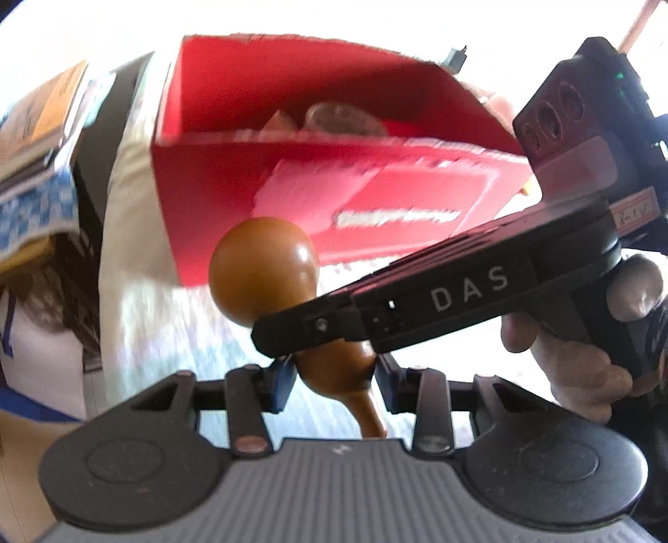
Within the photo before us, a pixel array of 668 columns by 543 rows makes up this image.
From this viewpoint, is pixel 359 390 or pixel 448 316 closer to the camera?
pixel 448 316

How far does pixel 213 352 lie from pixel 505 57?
1.202 meters

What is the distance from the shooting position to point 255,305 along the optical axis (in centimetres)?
13.6

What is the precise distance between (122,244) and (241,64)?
21.5 cm

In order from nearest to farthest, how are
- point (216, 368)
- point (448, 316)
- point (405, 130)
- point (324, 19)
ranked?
1. point (448, 316)
2. point (216, 368)
3. point (405, 130)
4. point (324, 19)

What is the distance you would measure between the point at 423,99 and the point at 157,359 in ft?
1.351

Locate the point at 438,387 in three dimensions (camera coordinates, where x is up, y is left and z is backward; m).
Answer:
(-0.033, -0.029, -0.089)

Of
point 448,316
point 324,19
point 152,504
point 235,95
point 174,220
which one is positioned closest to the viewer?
point 152,504

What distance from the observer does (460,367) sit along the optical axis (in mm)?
266

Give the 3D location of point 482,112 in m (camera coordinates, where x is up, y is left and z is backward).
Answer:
(0.180, -0.149, -0.278)

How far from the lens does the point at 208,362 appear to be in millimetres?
210

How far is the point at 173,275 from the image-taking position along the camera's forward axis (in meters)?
0.235

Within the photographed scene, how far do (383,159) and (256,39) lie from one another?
0.200 metres

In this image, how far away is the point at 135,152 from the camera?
0.291 m

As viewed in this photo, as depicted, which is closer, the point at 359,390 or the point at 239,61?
the point at 359,390

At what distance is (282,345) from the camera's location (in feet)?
0.359

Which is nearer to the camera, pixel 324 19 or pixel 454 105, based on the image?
pixel 454 105

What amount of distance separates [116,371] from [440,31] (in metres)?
1.006

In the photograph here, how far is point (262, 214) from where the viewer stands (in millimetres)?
198

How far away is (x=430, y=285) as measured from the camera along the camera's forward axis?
0.081 meters

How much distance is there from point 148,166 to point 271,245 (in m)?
0.267

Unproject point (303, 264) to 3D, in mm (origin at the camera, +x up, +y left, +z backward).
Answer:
(6, 19, -141)

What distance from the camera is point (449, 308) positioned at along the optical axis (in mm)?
80
